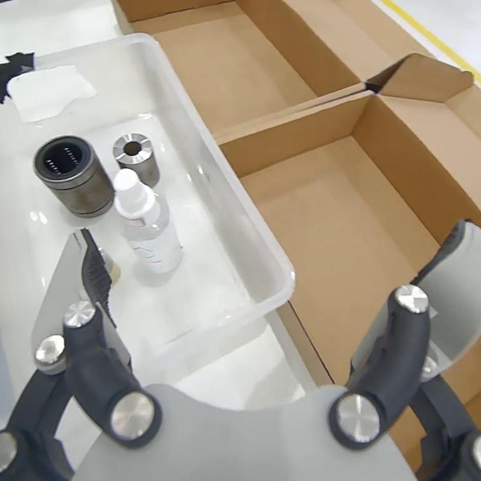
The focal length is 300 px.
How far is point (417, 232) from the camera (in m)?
0.347
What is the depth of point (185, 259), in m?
0.305
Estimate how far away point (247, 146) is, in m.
0.312
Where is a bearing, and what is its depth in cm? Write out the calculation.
Position in the image: (72, 172)
Edge pixels: (47, 142), (108, 210)
Size in the image = √((108 − 47)² + (210 − 142)²) = 91 px
True size ≈ 8.3 cm
Depth = focal length × true size ÷ size in the image = 300 × 8.3 ÷ 91 = 27.4 cm
